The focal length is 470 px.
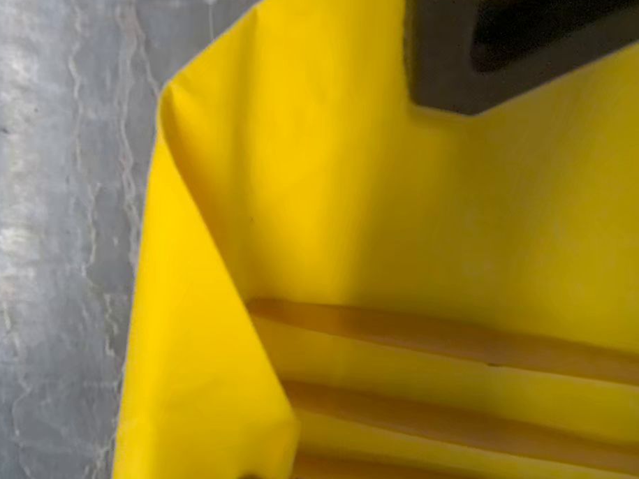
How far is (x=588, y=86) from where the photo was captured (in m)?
0.119

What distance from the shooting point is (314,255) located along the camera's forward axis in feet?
0.377

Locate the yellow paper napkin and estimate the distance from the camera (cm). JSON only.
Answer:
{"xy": [496, 228], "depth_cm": 12.3}

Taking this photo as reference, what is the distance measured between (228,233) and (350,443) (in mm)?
66

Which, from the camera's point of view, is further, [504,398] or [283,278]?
[504,398]

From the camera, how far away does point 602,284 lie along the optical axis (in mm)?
135

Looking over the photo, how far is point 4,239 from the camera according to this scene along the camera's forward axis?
99 mm

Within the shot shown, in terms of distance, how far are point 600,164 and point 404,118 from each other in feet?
0.173

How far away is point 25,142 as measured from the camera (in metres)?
0.095

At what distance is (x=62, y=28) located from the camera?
9.1 cm

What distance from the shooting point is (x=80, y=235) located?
0.103m

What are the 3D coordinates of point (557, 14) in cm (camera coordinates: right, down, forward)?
(3.7, -3.3, 7.8)

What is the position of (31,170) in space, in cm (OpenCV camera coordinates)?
(-6.4, -1.4, 9.7)

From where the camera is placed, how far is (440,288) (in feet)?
0.409

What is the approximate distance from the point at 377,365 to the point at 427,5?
0.084m

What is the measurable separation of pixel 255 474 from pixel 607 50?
3.91 inches

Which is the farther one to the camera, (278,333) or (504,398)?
(504,398)

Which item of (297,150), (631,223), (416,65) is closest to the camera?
(416,65)
